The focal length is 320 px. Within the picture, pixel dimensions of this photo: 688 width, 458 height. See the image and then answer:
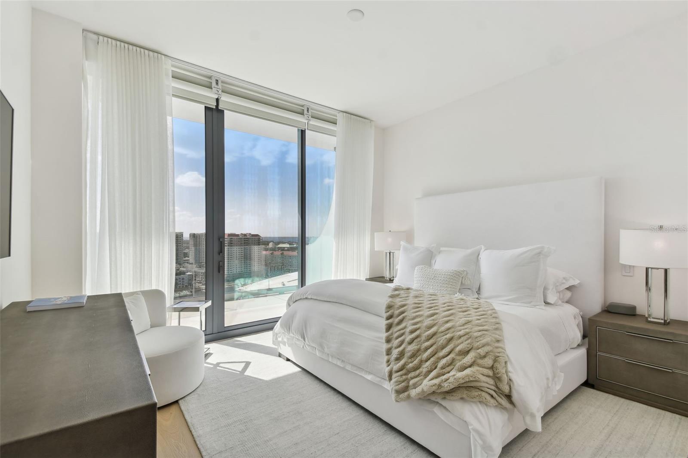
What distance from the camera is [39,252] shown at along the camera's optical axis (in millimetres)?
2309

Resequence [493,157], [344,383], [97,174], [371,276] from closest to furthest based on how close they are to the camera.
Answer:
[344,383]
[97,174]
[493,157]
[371,276]

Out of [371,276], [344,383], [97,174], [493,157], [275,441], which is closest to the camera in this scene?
[275,441]

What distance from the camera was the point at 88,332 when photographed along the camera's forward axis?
1110 mm

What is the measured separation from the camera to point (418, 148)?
14.3ft

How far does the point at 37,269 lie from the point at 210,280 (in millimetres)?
1376

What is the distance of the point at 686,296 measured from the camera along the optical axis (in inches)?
92.7

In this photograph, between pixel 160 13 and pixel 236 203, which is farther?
pixel 236 203

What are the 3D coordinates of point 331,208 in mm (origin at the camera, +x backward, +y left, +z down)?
(-4363, 171, -275)

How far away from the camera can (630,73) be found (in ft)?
8.50

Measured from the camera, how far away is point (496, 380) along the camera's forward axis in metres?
1.50

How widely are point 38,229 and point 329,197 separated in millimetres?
2893

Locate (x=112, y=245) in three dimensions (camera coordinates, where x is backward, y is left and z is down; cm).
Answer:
(-266, 190, 14)

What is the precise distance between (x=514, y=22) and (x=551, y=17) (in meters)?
0.25

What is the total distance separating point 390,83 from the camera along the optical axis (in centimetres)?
344

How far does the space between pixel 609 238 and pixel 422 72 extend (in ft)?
7.33

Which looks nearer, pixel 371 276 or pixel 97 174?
pixel 97 174

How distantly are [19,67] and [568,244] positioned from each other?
164 inches

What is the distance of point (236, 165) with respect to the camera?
12.0 feet

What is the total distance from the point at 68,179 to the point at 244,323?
215cm

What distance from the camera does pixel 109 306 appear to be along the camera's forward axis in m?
1.54

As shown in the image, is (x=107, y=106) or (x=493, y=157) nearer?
(x=107, y=106)

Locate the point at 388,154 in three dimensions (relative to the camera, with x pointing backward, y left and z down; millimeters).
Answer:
(-4816, -655, -1103)
